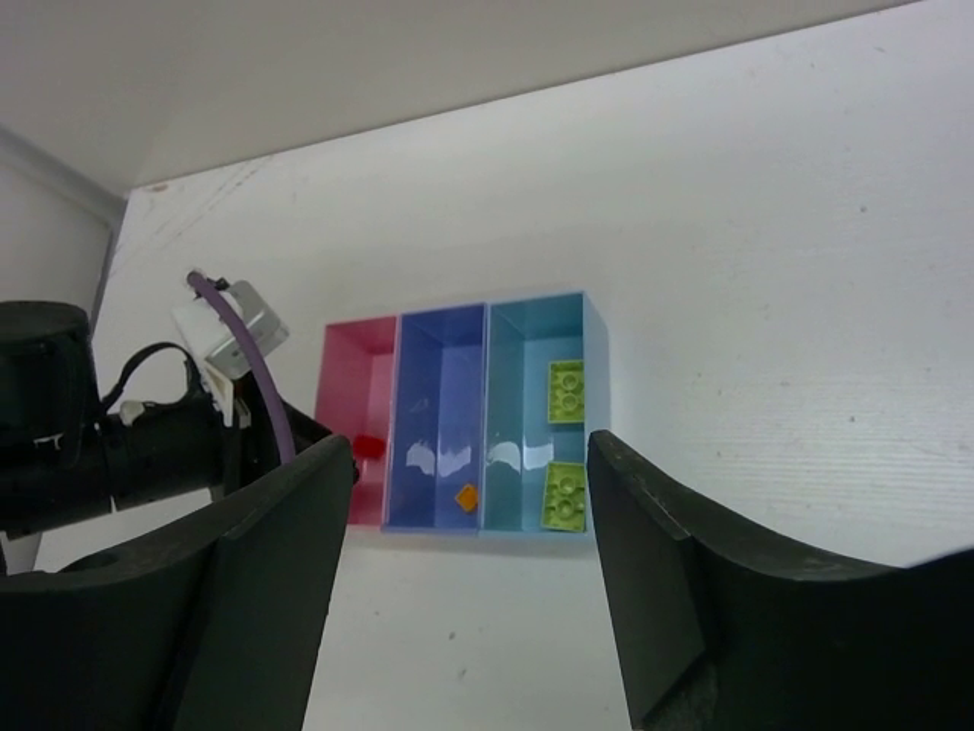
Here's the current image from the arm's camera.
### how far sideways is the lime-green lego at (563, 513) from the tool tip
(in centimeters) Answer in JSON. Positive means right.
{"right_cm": 5.8}

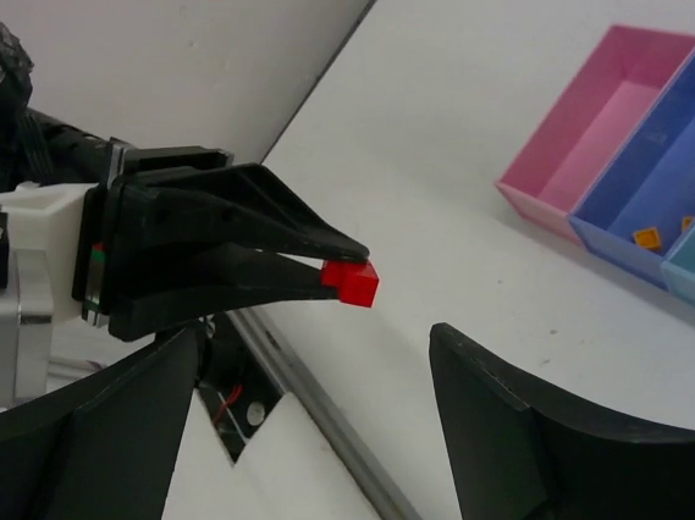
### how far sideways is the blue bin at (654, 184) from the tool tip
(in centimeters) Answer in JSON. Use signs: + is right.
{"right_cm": 28.2}

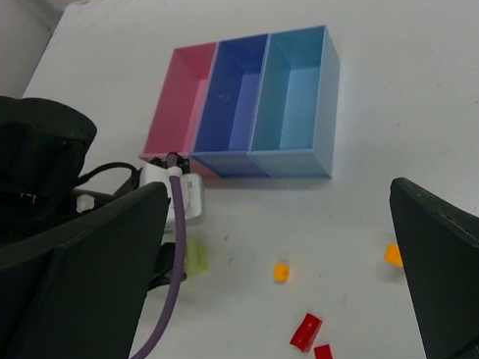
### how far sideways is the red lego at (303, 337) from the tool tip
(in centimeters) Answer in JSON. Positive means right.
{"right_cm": 1.7}

